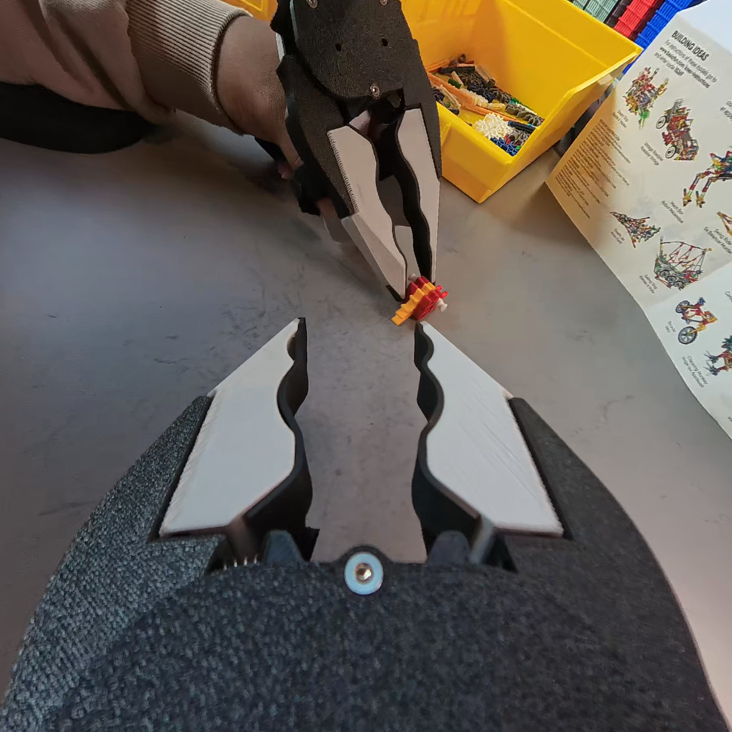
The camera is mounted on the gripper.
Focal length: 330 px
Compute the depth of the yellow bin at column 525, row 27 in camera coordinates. The camera is separated from the yellow bin at column 525, row 27 by 41.0 centimetres.
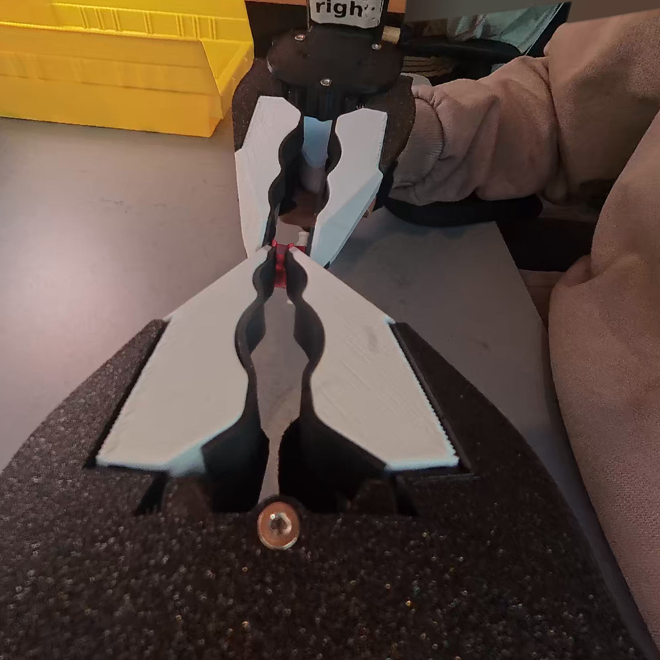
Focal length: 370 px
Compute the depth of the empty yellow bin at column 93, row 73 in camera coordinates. The camera is separated from the empty yellow bin at column 93, row 73 by 33.5 centimetres.
